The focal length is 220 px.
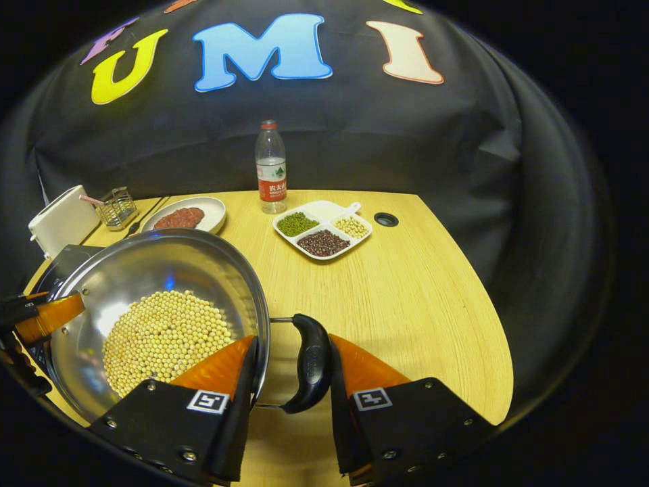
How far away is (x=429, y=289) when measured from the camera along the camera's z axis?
303 millimetres

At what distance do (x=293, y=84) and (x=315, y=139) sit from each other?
0.177 m

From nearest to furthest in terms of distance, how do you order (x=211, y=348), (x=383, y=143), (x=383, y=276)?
(x=211, y=348)
(x=383, y=276)
(x=383, y=143)

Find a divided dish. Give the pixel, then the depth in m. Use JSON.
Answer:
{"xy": [324, 230], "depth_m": 0.399}

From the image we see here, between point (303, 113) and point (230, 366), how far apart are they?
21.72 inches

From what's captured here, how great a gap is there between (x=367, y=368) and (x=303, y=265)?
0.849 ft

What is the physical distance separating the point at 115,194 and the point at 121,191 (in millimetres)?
28

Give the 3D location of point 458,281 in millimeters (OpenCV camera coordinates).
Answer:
(235, 69, 317)

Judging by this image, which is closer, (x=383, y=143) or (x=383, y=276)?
(x=383, y=276)

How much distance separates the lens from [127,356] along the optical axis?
0.392ft

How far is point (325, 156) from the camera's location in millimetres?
512

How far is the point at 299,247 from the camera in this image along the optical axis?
347 mm

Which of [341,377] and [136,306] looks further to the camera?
[136,306]

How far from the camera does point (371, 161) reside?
520 mm

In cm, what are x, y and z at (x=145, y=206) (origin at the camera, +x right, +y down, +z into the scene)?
(-53.8, -13.6, 48.6)

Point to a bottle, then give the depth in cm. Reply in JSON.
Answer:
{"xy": [271, 161], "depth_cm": 38.7}

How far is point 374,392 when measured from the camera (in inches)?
2.51

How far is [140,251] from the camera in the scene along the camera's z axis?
0.600 feet

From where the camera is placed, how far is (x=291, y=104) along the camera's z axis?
1.373 feet
